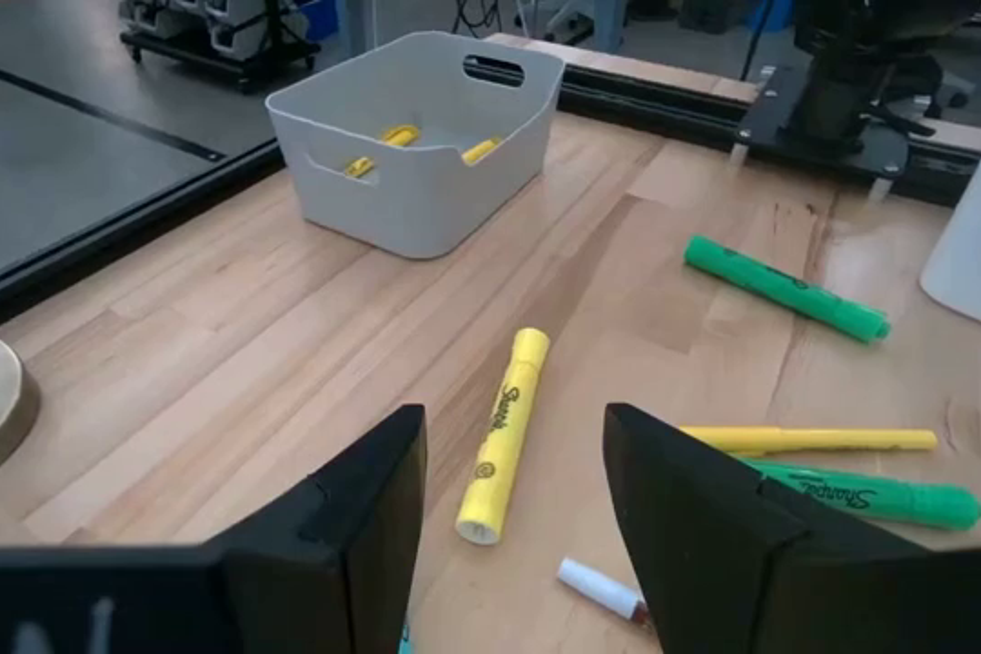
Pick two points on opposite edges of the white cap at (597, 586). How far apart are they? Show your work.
Physical size ≈ 3.0 cm
Endpoints: (561, 566), (634, 607)
Size in the image = √((634 - 561)² + (607 - 566)²) = 84 px
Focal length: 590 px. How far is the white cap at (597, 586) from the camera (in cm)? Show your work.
Distance = focal length × physical size / size in the image = 590 × 3.0 / 84 = 21.1 cm
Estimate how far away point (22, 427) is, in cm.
27.5
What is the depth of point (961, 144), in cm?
51.3
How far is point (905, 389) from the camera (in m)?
0.309
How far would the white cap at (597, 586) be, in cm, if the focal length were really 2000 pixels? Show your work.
Distance = focal length × physical size / size in the image = 2000 × 3.0 / 84 = 71.4 cm
